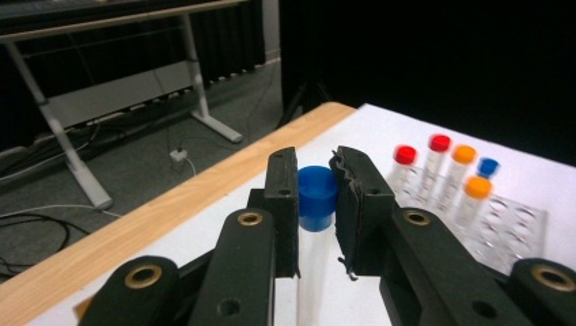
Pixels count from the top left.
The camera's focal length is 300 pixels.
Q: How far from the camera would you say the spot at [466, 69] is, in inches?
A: Approximately 36.6 in
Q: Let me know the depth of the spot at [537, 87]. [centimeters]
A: Approximately 80.3 cm
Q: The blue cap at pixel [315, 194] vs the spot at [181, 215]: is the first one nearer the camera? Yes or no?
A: Yes
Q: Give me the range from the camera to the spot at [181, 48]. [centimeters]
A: Approximately 192.9 cm
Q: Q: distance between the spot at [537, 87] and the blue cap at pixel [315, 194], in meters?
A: Approximately 1.009 m
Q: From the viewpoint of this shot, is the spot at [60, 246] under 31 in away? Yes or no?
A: No
